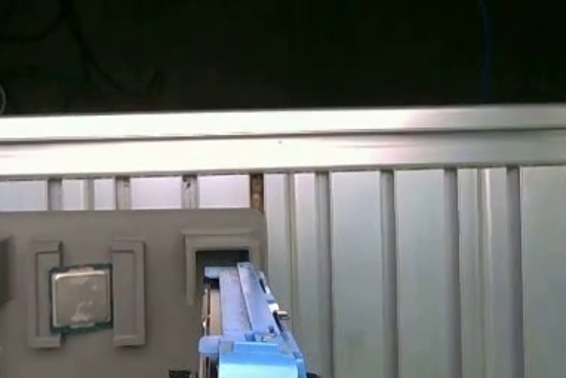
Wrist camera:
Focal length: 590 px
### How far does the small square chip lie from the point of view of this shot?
Roughly 328 mm.

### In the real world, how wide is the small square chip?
Roughly 35 mm.

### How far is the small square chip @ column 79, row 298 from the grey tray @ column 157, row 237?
Roughly 55 mm.

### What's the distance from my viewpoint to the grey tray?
Roughly 342 mm.

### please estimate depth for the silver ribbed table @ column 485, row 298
Roughly 360 mm.

